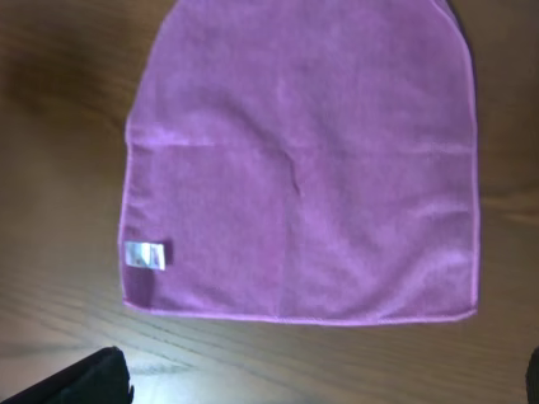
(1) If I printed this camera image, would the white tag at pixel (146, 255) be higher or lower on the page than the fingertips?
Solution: higher
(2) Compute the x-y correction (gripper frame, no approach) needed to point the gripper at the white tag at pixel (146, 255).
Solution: 149 mm to the left and 95 mm down
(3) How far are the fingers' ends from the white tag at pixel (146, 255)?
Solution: about 291 mm
